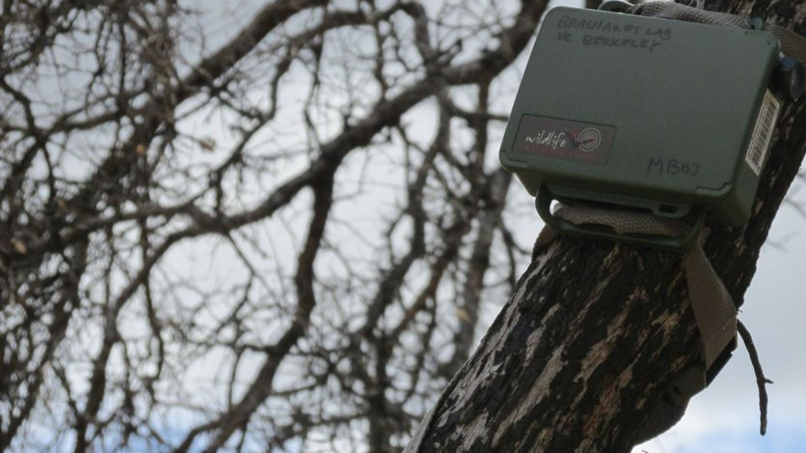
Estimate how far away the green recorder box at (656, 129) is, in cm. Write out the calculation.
Opposite edges: (516, 94), (773, 131)
Real size ~ 14.6 cm
Size in pixels = sqrt((773 - 516)**2 + (131 - 94)**2) = 260 px
Focal length ~ 5110 px
Depth = focal length * real size / size in pixels = 5110 * 14.6 / 260 = 286.9 cm
